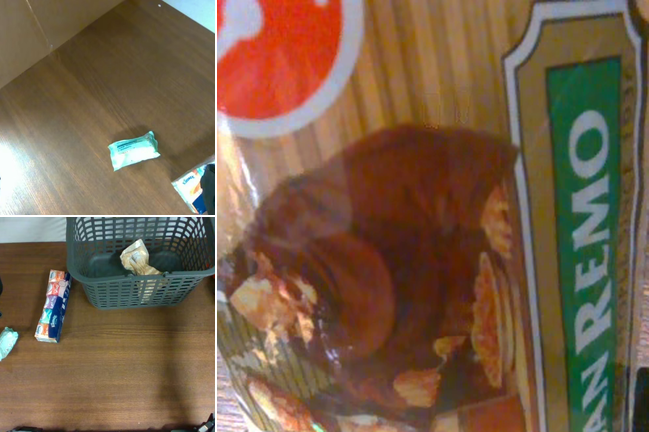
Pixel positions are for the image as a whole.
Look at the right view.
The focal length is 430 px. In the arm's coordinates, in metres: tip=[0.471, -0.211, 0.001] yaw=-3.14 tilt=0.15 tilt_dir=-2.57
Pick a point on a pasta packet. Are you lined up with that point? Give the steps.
Pasta packet: pixel (391, 236)
Where the gripper would land: (406, 366)
Gap right in the image: about -0.007 m
Gap up in the image: about 0.049 m
Image right, in the arm's axes = (cos(yaw), sin(yaw)) = (cos(-3.14), sin(-3.14)) = (-1.000, -0.002)
Image up, in the arm's axes = (-sin(yaw), cos(yaw)) = (0.002, -1.000)
Move = gap right * image right + gap up * image up = -0.007 * (-1.000, -0.002) + 0.049 * (0.002, -1.000) = (0.007, -0.049) m
Goal = tip + move = (0.471, -0.211) + (0.007, -0.049) = (0.478, -0.260) m
Distance to move = sqrt(0.007^2 + (-0.049)^2) = 0.049 m
Lined up (within 0.02 m)? 0.049 >= 0.02, so no
